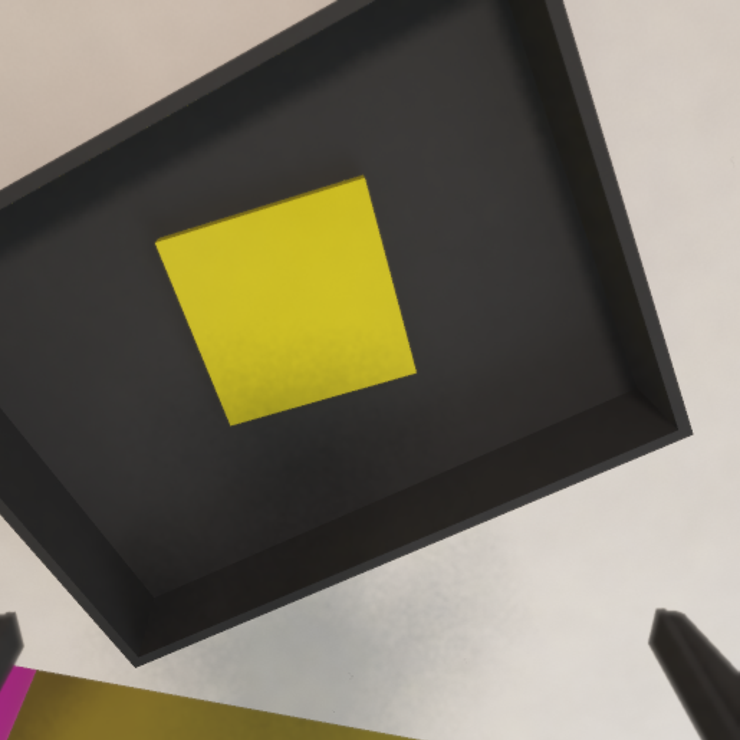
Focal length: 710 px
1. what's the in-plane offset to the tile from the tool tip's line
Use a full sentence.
Depth aside, aligning with the tile needs a move of 1.4 centimetres to the left and 0.1 centimetres up.
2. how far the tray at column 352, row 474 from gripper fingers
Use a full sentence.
Right now, the tray is 17.0 centimetres from the gripper tips.
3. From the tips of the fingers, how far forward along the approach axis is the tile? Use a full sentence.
Ignoring sideways offset, the tile is ahead of the fingertips along the approach axis by 14.6 centimetres.
